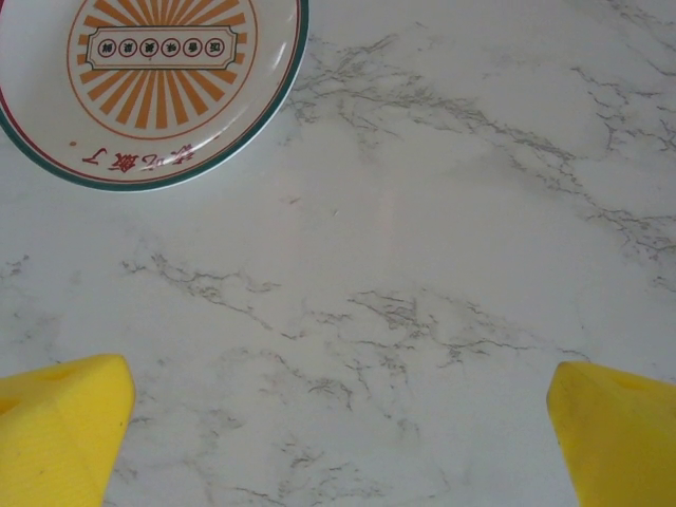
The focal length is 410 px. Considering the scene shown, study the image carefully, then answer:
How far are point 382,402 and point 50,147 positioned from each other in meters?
0.244

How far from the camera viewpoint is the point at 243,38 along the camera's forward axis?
0.840 feet

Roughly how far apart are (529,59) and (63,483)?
0.279 meters

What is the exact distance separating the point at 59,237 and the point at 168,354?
10.2 centimetres

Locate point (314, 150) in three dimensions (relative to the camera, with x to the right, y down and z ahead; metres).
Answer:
(-0.013, -0.060, 0.245)

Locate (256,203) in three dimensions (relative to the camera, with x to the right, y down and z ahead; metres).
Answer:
(-0.048, -0.029, 0.245)

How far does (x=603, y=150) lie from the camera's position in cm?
23.0

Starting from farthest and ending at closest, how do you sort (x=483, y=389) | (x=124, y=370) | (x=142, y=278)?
(x=142, y=278) > (x=483, y=389) > (x=124, y=370)

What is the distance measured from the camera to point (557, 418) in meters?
0.092

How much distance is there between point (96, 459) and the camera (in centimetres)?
8.3

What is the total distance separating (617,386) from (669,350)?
0.607 feet

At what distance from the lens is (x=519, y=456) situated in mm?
215

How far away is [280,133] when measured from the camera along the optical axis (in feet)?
0.815

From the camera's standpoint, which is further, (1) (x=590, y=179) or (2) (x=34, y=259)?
(2) (x=34, y=259)

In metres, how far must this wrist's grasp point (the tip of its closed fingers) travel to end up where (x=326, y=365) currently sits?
0.139

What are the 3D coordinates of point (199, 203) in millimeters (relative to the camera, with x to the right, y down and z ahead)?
(-83, -29, 248)

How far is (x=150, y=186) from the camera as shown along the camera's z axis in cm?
22.8

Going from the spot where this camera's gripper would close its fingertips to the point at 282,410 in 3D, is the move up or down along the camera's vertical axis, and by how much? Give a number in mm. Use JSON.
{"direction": "down", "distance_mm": 59}

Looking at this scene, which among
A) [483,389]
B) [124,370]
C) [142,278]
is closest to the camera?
[124,370]

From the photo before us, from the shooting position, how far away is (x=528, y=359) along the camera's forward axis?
0.221 metres

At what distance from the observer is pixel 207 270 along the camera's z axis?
24.3 centimetres

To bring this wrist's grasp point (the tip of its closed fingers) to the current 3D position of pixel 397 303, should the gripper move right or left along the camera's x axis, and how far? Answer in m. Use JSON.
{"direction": "right", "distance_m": 0.033}

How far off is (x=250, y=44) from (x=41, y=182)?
15.8 centimetres

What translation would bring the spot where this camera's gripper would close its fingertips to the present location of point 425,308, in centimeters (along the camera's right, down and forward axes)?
(4.8, 0.2, 13.4)

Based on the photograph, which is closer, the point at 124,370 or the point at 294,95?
the point at 124,370

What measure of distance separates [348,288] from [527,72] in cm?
16.4
